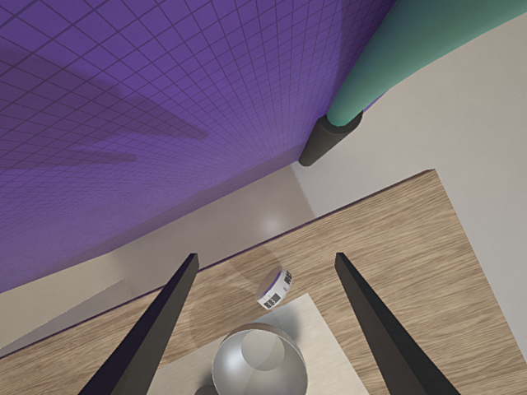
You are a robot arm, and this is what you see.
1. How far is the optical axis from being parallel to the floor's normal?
8°.
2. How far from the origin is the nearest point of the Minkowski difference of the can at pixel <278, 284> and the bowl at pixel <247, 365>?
3.8 centimetres.
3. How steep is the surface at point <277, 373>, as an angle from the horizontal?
31°.
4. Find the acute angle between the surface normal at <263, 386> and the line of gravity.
39°.
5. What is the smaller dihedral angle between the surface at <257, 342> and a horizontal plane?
0°.
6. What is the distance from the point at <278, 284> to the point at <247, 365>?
26.0 centimetres.
